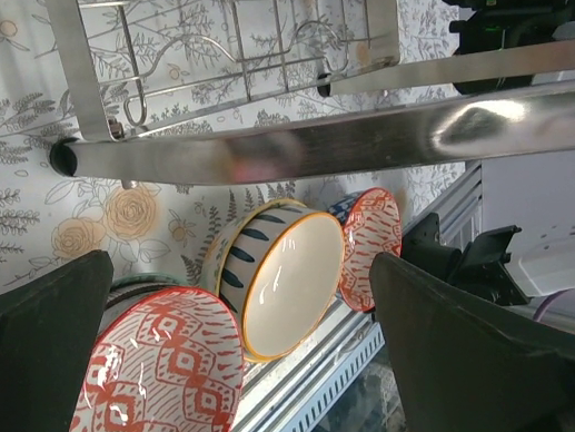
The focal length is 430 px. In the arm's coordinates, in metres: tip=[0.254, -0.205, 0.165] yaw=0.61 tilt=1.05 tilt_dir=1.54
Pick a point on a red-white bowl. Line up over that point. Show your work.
Red-white bowl: at (159, 398)
Spot straight below the gripper: (55, 214)
Offset right in the picture ≈ 0.039 m
Offset up in the picture ≈ -0.112 m
Picture right, in the arm's axes = (cos(yaw), sin(yaw)) = (cos(0.61), sin(0.61)) = (0.820, 0.573)
Picture up, in the arm's axes = (-sin(yaw), cos(yaw)) = (-0.573, 0.820)
Move = offset right × picture right + offset up × picture up = 0.039 × (0.820, 0.573) + (-0.112) × (-0.573, 0.820) = (0.096, -0.069) m
New position = tip + move = (0.254, -0.205) + (0.096, -0.069) = (0.350, -0.274) m
Distance to move = √(0.096² + (-0.069)²) = 0.118 m
Lined up before the move (within 0.02 m)? 0.118 ≥ 0.02, so no
